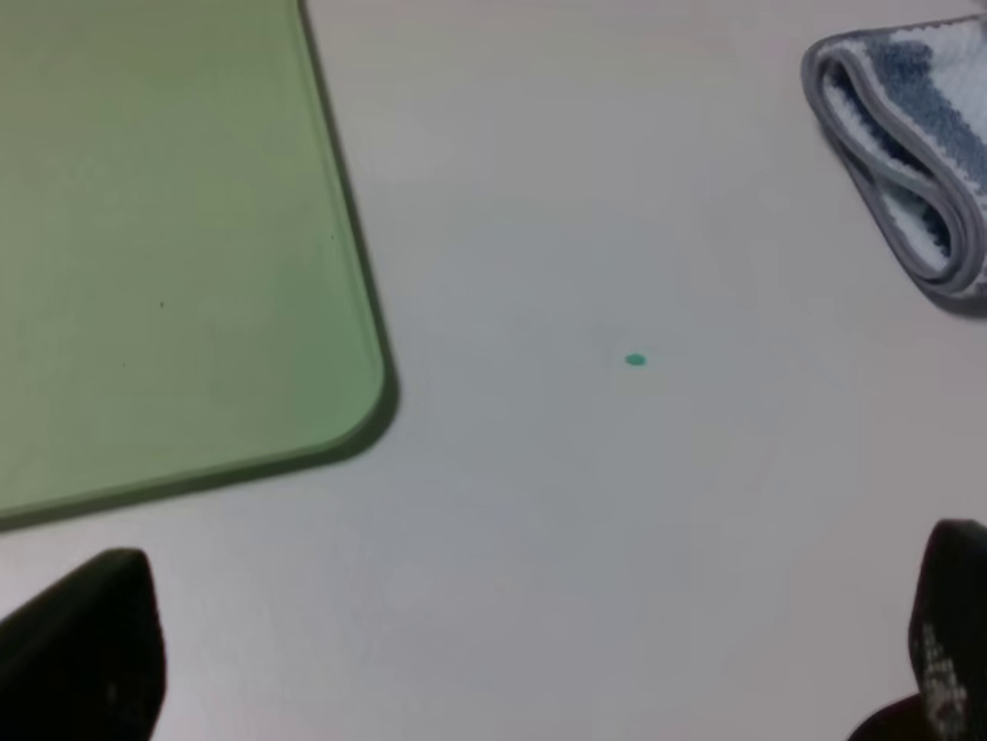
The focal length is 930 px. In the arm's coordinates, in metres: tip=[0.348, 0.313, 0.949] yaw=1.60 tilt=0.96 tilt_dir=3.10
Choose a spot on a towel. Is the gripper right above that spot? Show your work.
Towel: at (910, 138)
Spot straight below the gripper: below the image
Error right in the image ≈ 0.199 m
Error up in the image ≈ 0.271 m
Image right, in the arm's axes = (cos(yaw), sin(yaw)) = (cos(1.60), sin(1.60)) = (-0.029, 1.000)
Image up, in the arm's axes = (-sin(yaw), cos(yaw)) = (-1.000, -0.029)
Move = error right · image right + error up · image up = 0.199 · (-0.029, 1.000) + 0.271 · (-1.000, -0.029) = (-0.277, 0.191) m
Target = tip + move = (0.348, 0.313) + (-0.277, 0.191) = (0.071, 0.504) m
Distance to move = √((-0.277)² + 0.191²) = 0.336 m
Lined up (within 0.02 m)? 0.336 ≥ 0.02, so no
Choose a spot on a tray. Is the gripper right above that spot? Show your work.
Tray: at (153, 232)
Spot straight below the gripper: below the image
Error right in the image ≈ -0.133 m
Error up in the image ≈ 0.233 m
Image right, in the arm's axes = (cos(yaw), sin(yaw)) = (cos(1.60), sin(1.60)) = (-0.029, 1.000)
Image up, in the arm's axes = (-sin(yaw), cos(yaw)) = (-1.000, -0.029)
Move = error right · image right + error up · image up = -0.133 · (-0.029, 1.000) + 0.233 · (-1.000, -0.029) = (-0.229, -0.140) m
Target = tip + move = (0.348, 0.313) + (-0.229, -0.140) = (0.119, 0.173) m
Distance to move = √((-0.229)² + (-0.140)²) = 0.268 m
Lined up (within 0.02 m)? 0.268 ≥ 0.02, so no
